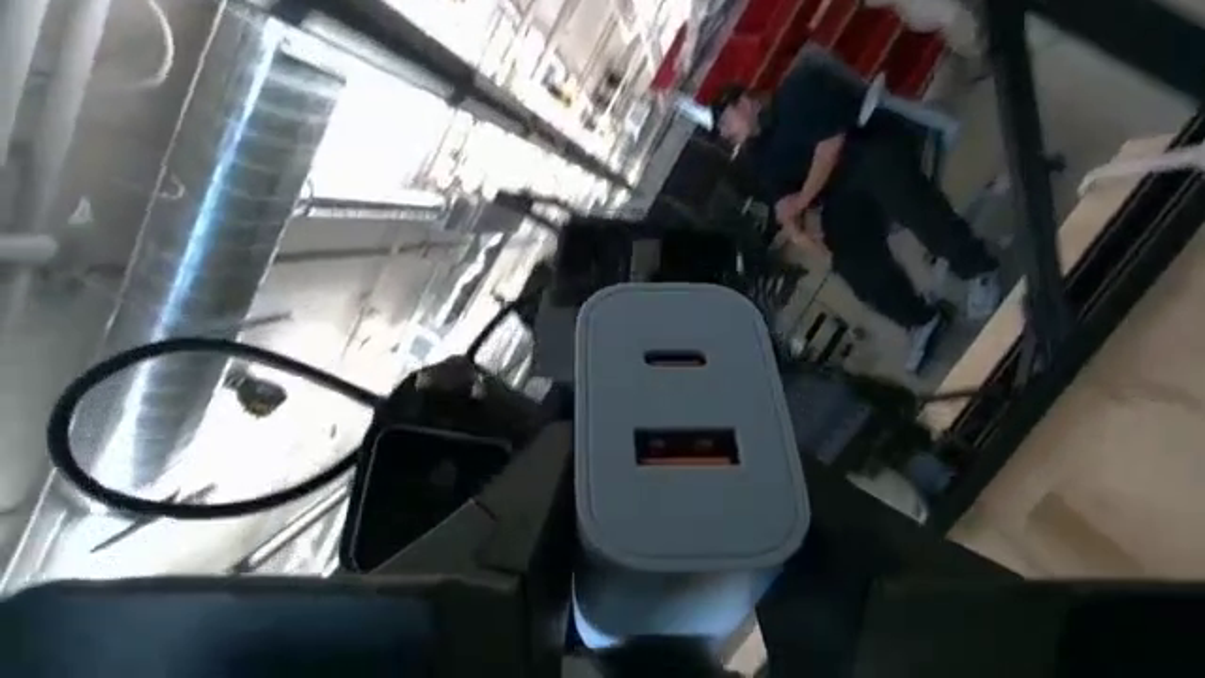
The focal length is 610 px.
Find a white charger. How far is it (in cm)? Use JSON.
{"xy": [682, 449], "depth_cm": 7.7}
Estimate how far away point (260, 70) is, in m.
2.173
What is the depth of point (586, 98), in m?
4.755
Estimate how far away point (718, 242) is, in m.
0.198
